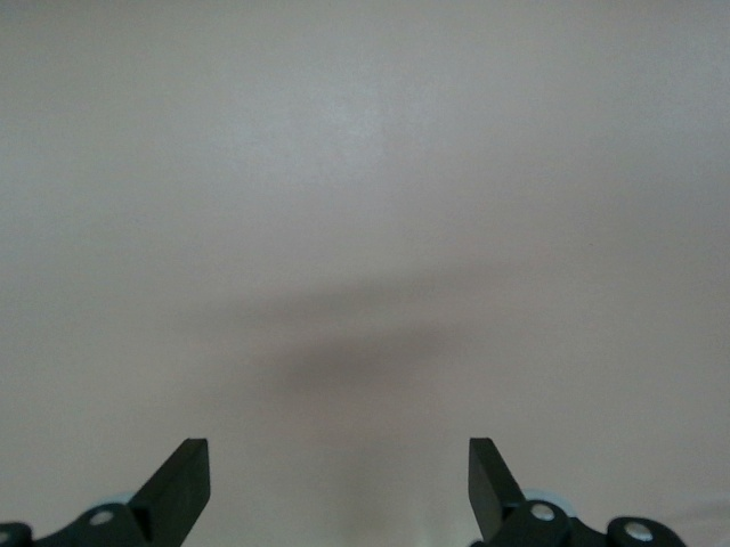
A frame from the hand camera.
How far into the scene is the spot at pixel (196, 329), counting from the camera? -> 0.567 metres
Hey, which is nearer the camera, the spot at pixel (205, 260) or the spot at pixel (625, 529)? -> the spot at pixel (625, 529)
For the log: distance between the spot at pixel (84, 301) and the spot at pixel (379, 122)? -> 0.430 metres
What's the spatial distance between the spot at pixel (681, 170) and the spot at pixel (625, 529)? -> 0.581 metres
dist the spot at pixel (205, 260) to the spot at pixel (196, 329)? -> 0.092 metres
